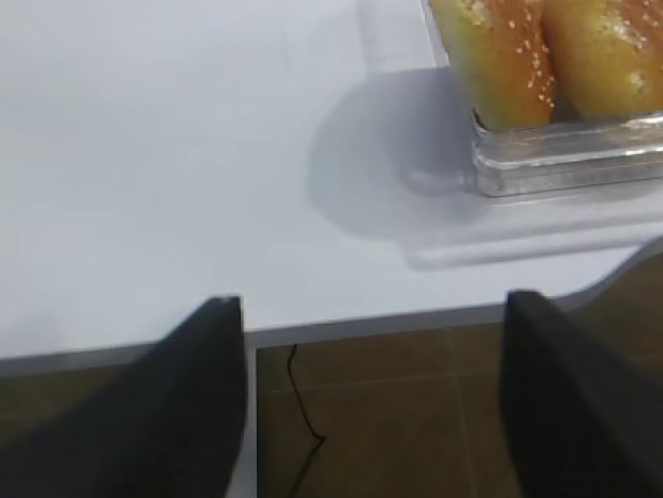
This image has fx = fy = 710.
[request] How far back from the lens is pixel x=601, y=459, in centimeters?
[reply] 7.7 centimeters or so.
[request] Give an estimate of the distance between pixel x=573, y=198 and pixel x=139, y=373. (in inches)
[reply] Straight line: 9.9 inches.
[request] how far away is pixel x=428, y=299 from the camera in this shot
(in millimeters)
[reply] About 286 millimeters from the camera.
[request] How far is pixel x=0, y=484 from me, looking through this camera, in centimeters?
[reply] It's 6.7 centimeters away.
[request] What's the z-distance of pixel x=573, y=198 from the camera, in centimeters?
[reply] Around 30.3 centimeters.
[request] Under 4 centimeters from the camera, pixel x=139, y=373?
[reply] no
